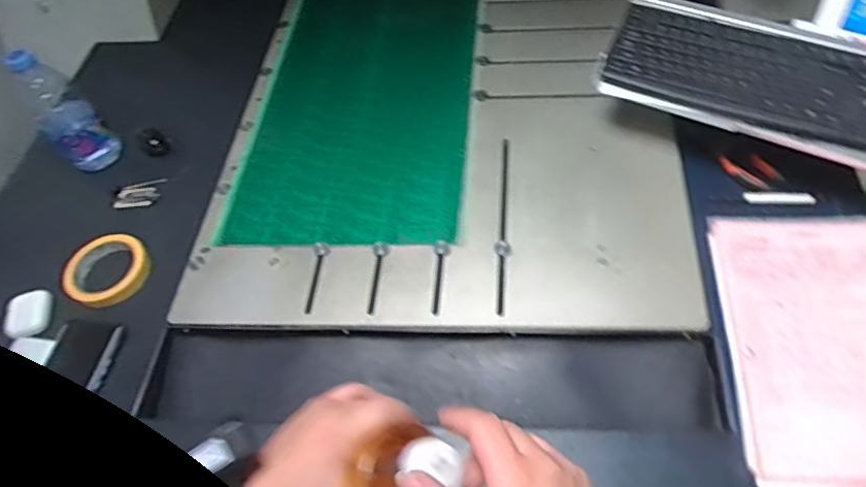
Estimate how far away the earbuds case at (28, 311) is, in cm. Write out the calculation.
Edge pixels: (4, 314), (51, 314)
Physical size ≈ 5.9 cm
Size in pixels = 51 - 4 = 47 px
Focal length ≈ 620 px
Depth = focal length * physical size / size in pixels = 620 * 5.9 / 47 = 77.8 cm
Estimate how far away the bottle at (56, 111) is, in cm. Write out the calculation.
Edge pixels: (6, 52), (110, 166)
Physical size ≈ 21.9 cm
Size in pixels = sqrt((110 - 6)^2 + (166 - 52)^2) = 154 px
Depth = focal length * physical size / size in pixels = 620 * 21.9 / 154 = 88.2 cm
